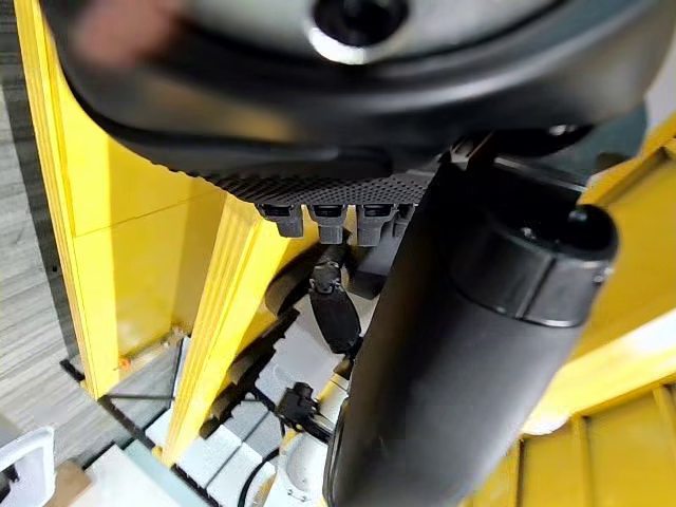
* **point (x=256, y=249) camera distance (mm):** 423
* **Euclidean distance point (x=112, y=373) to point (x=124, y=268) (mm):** 545
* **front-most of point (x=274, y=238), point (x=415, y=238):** point (x=415, y=238)
